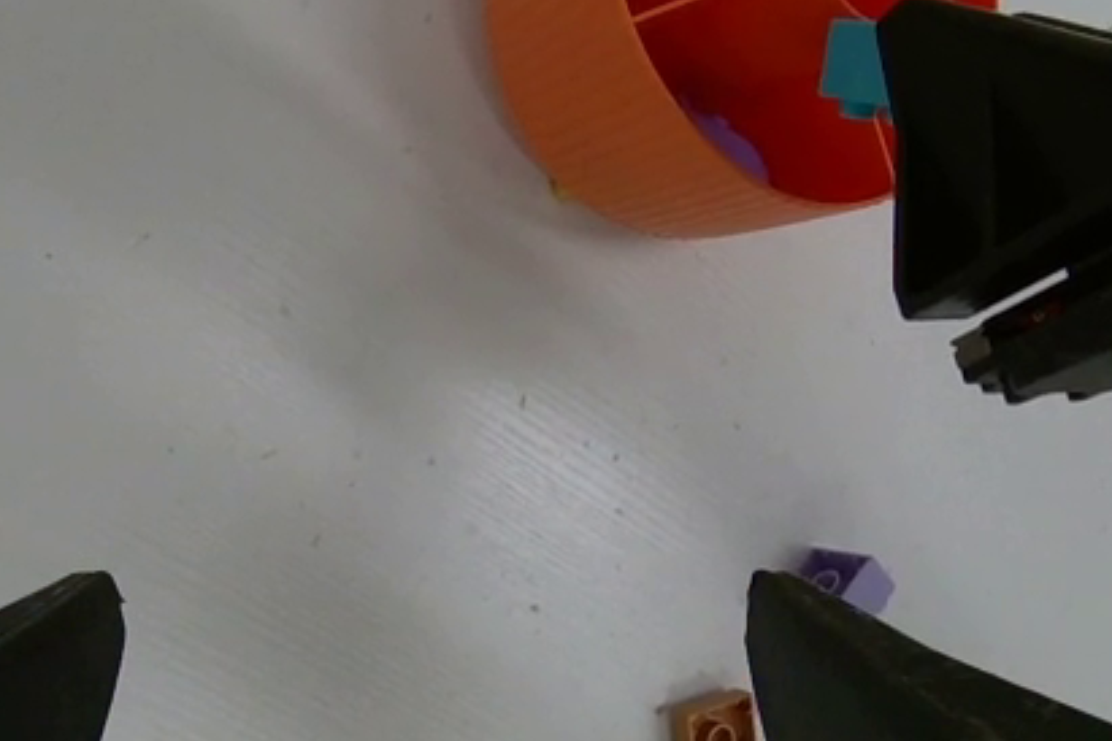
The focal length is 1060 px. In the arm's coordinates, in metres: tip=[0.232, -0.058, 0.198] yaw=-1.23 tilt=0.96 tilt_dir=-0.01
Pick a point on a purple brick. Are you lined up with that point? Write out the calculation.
Purple brick: pixel (853, 574)
Going straight down, the gripper lands at: (170, 528)
Error right in the image ~ 0.253 m
Error up in the image ~ -0.024 m
Image right, in the arm's axes = (cos(yaw), sin(yaw)) = (cos(-1.23), sin(-1.23)) = (0.334, -0.942)
Image up, in the arm's axes = (-sin(yaw), cos(yaw)) = (0.942, 0.334)
Move = error right * image right + error up * image up = 0.253 * (0.334, -0.942) + (-0.024) * (0.942, 0.334) = (0.062, -0.246) m
New position = tip + move = (0.232, -0.058) + (0.062, -0.246) = (0.294, -0.304) m
Length of the move = sqrt(0.062**2 + (-0.246)**2) = 0.254 m
Lined up (within 0.02 m)? 0.254 >= 0.02, so no
